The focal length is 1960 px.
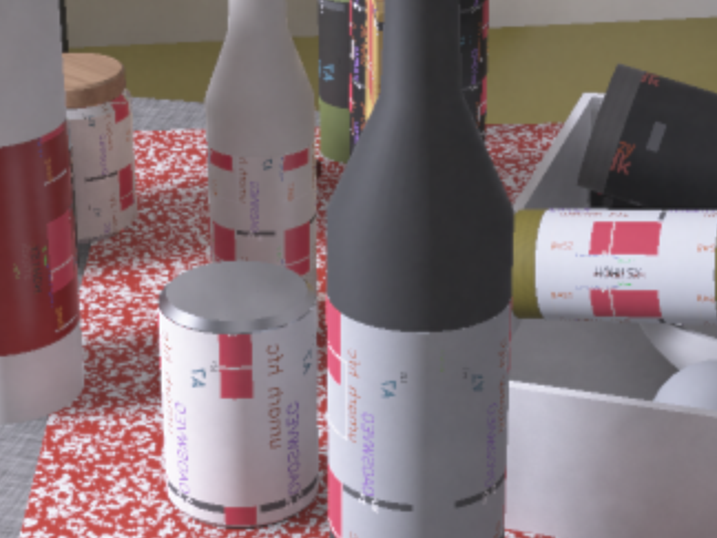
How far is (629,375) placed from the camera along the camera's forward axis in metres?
1.066

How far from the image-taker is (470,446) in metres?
0.812

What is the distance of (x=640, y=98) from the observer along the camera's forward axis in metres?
1.055

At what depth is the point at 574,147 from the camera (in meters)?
1.216

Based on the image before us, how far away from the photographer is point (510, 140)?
4.573 ft

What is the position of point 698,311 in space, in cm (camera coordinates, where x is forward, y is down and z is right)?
(96.8, 2.0, 16.3)

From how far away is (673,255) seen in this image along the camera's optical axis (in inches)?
37.91

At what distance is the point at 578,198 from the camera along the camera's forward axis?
1253 millimetres

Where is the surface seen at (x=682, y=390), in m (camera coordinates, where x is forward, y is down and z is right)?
(0.927, 0.056, 0.150)

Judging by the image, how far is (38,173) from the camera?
97.8 cm

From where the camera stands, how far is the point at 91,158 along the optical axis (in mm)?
1207

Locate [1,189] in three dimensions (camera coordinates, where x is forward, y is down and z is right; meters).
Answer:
(0.968, -0.040, -0.178)
